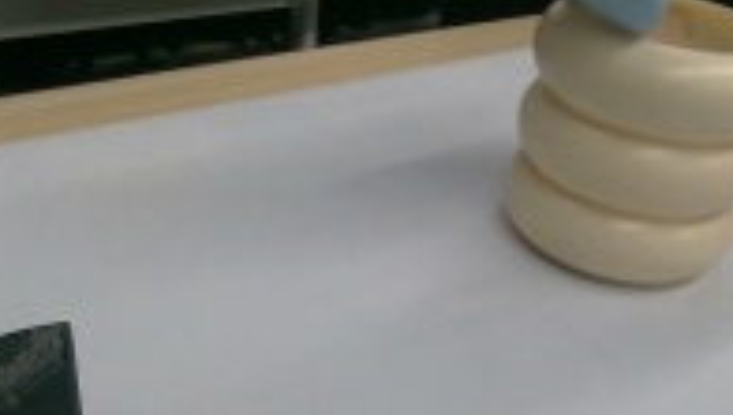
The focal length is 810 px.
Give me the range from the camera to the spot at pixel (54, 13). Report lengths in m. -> 1.672 metres
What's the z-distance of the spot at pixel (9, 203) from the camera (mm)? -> 340 millimetres
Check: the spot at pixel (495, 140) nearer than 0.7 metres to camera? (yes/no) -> yes
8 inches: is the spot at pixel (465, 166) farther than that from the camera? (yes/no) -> yes
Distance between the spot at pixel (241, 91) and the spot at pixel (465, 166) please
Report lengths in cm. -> 17.2 centimetres
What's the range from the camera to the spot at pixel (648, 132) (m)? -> 0.297 metres
